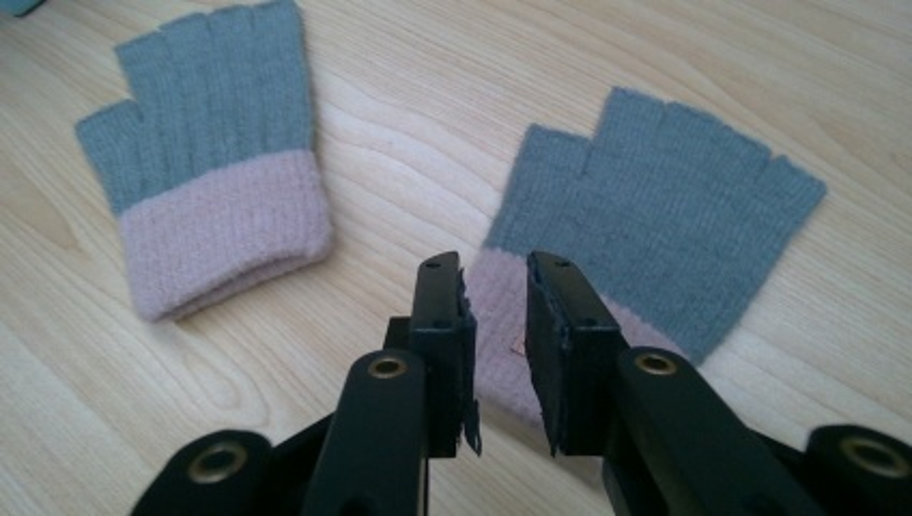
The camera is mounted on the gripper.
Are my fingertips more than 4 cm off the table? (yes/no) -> Yes
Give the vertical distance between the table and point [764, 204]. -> It's 0.0 cm up.
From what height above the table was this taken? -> It's 18.1 cm up.
